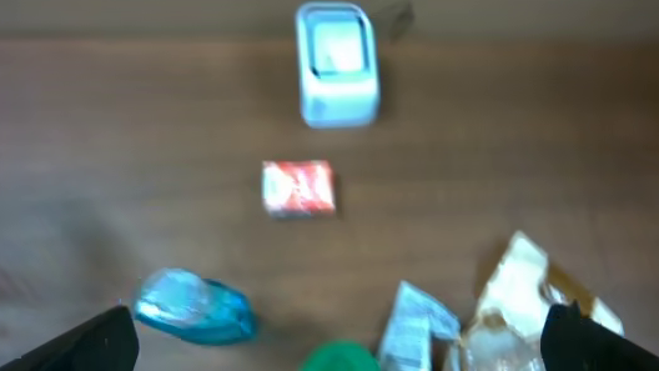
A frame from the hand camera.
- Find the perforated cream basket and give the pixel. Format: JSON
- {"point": null}
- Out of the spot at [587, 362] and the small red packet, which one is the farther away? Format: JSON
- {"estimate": "small red packet"}
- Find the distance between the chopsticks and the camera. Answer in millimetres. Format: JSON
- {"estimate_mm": null}
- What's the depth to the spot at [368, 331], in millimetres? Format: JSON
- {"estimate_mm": 416}
